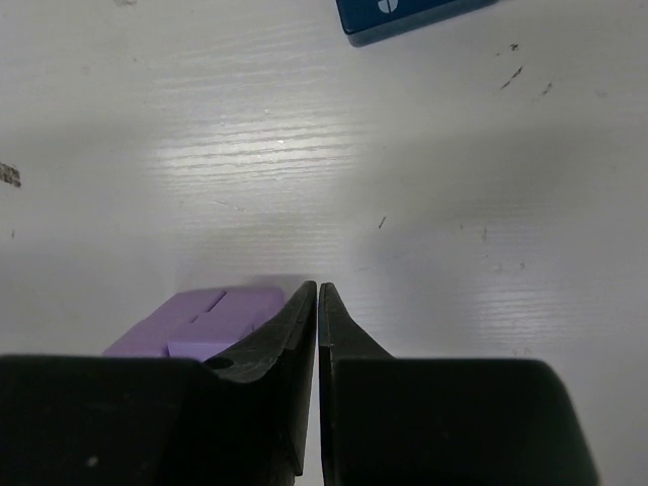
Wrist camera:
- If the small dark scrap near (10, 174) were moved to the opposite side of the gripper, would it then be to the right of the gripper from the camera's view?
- Yes.
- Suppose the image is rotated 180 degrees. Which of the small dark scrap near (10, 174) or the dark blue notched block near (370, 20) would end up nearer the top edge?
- The small dark scrap.
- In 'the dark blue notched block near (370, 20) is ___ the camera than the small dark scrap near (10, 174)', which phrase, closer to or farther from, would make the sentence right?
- Closer to.
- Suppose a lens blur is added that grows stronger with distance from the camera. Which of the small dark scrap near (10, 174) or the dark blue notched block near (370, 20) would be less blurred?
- The dark blue notched block.
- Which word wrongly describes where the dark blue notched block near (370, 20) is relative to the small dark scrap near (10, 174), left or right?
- Left.
